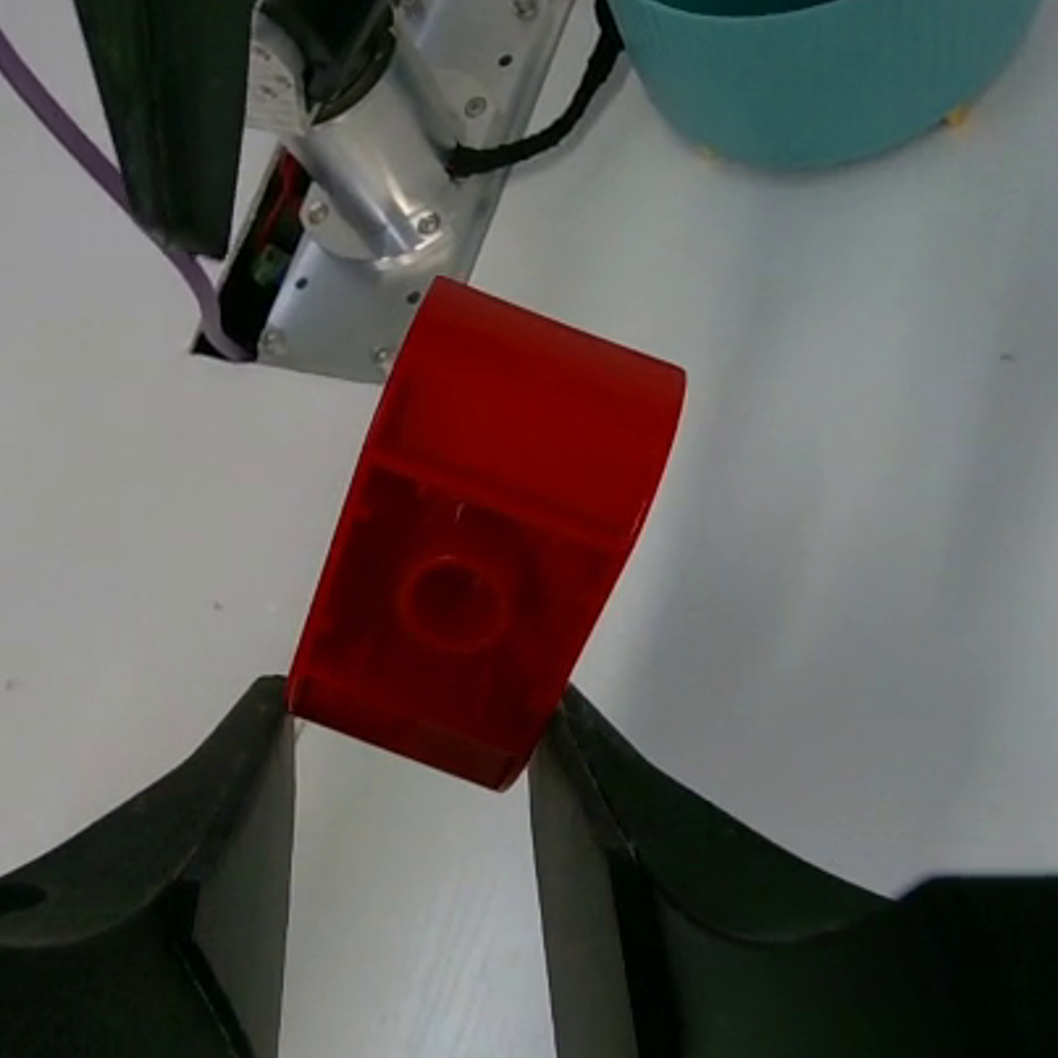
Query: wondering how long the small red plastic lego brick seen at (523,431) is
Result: about 58 millimetres
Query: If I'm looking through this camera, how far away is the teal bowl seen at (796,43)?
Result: about 314 millimetres
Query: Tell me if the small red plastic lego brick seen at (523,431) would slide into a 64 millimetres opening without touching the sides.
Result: yes
